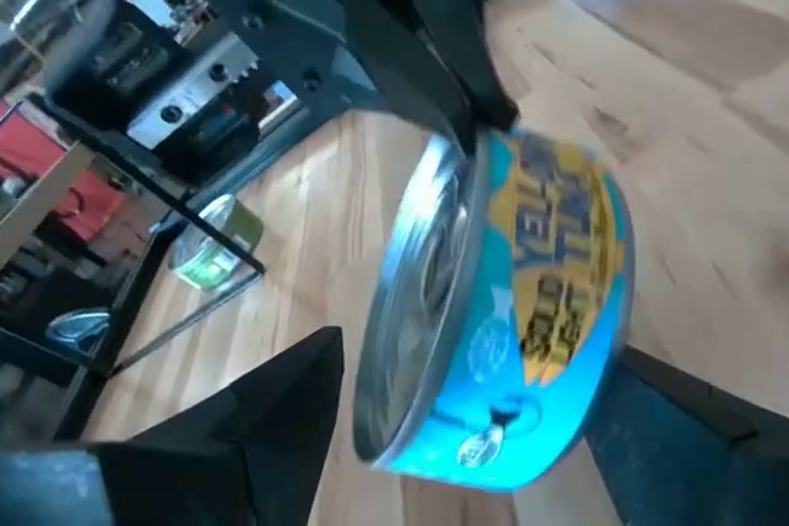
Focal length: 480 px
<question>Can the camera see the tin right now?</question>
<answer>yes</answer>
